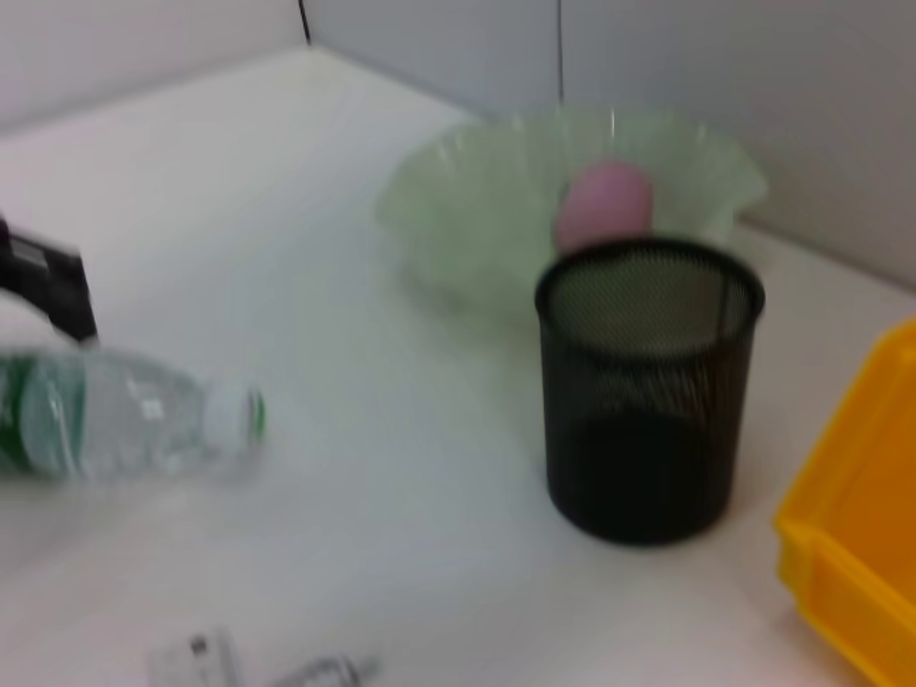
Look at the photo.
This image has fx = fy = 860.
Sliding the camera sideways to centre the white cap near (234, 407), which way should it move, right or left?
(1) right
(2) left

2

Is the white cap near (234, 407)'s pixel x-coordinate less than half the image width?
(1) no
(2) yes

2

